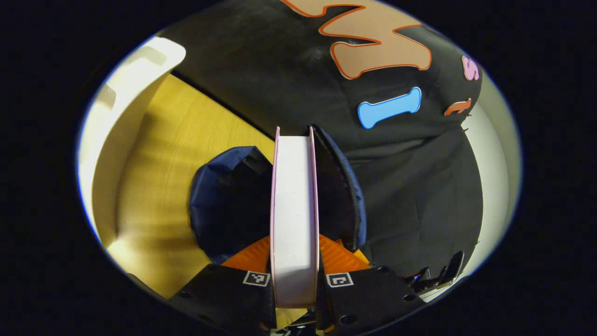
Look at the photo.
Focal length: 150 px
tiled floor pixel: Not in the image.
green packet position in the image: Not visible.
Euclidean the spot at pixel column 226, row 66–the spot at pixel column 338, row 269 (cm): 42.7
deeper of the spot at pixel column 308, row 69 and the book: spot at pixel column 308, row 69
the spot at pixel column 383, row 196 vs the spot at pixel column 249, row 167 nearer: spot at pixel column 249, row 167
